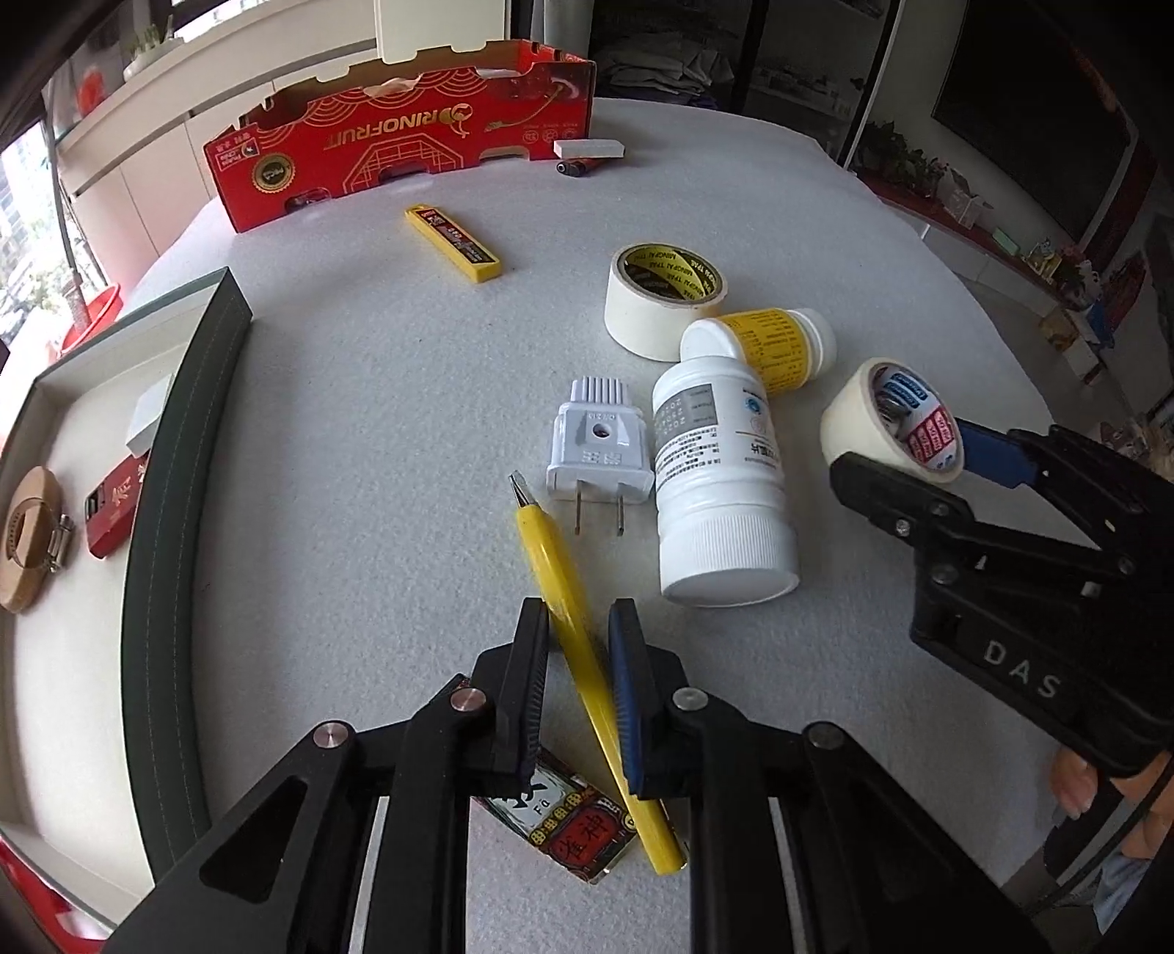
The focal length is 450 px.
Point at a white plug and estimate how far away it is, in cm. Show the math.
Position in the image: (601, 461)
Endpoints: (551, 455), (649, 456)
Span in pixels = √((649 - 551)² + (456 - 455)²) = 98 px
Physical span ≈ 3.0 cm
Depth = focal length · physical span / span in pixels = 450 · 3.0 / 98 = 13.8 cm
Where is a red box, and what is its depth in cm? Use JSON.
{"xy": [344, 157], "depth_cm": 22.2}
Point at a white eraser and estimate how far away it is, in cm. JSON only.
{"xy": [564, 147], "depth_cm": 25.4}
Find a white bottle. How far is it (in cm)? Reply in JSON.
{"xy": [727, 538], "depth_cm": 10.8}
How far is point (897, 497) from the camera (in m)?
0.106
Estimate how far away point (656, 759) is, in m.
0.069
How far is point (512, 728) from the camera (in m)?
0.072
